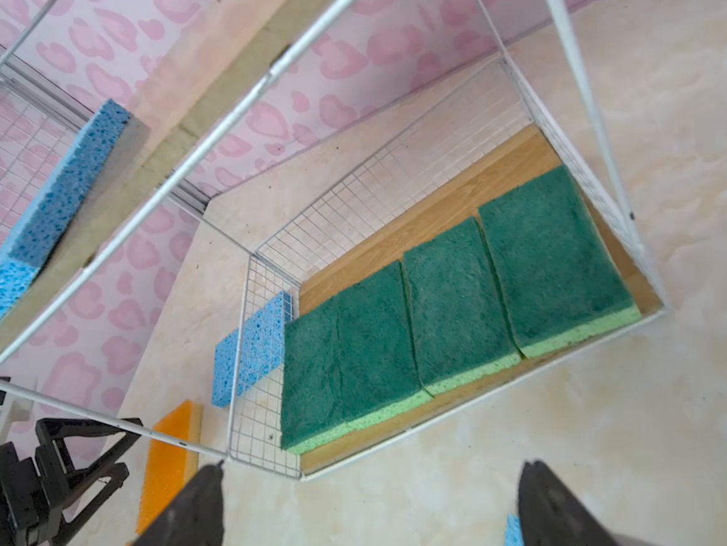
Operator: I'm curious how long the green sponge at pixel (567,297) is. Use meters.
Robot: Roughly 0.114 meters.
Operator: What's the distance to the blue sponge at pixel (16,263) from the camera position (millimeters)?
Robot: Roughly 178 millimeters.
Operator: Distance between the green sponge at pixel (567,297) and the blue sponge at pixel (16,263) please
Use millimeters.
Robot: Roughly 280 millimeters.
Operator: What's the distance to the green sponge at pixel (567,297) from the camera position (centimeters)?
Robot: Roughly 25.6 centimeters.
